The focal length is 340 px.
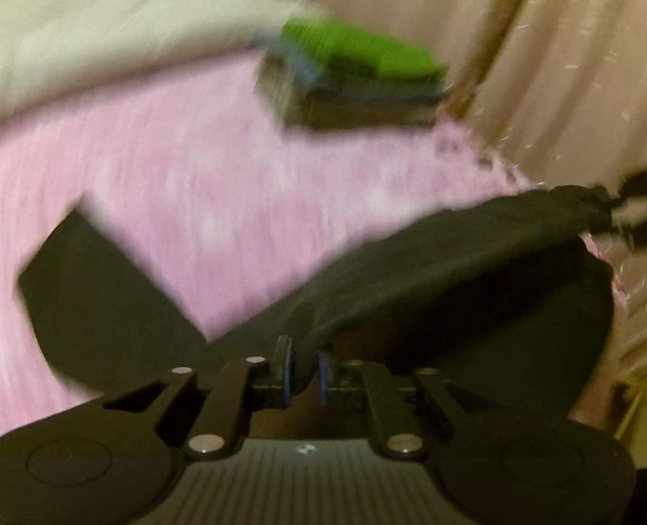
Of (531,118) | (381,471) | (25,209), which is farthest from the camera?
(531,118)

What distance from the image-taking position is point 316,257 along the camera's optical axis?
14.21 inches

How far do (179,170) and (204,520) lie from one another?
0.43m

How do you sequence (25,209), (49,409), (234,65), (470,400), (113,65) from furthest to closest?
(234,65) → (113,65) → (25,209) → (49,409) → (470,400)

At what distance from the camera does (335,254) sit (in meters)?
0.37

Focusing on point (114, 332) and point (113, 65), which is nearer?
point (114, 332)

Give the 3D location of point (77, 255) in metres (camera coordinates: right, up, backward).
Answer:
(-0.253, 0.007, -0.283)

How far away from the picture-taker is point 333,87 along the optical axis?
0.46m

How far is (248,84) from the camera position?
1.877 feet

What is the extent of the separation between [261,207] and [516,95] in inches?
42.91

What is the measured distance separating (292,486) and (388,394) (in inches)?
1.51

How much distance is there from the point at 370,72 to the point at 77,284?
49.7cm

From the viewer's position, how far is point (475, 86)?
100.8cm

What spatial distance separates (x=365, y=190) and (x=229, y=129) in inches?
8.84

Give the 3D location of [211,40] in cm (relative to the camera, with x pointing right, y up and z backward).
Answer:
(-23.4, 47.9, -58.3)

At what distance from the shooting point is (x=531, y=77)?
88.4cm

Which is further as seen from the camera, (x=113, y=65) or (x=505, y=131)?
(x=505, y=131)

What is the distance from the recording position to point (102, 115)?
43.6 centimetres

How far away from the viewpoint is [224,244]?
34.6 centimetres

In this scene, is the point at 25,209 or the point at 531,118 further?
the point at 531,118

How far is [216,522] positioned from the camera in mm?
39

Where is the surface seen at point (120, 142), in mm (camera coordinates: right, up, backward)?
(-294, 177, -406)

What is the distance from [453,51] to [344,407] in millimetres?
1314
